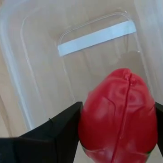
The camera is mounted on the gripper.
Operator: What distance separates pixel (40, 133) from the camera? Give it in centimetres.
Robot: 6.3
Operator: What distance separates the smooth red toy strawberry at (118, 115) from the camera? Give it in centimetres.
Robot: 7.2
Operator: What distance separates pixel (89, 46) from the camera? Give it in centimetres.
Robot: 14.9
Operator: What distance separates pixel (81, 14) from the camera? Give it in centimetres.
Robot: 14.8
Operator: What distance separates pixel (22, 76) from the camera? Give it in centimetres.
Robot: 18.3
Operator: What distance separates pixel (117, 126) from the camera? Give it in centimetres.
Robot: 7.2
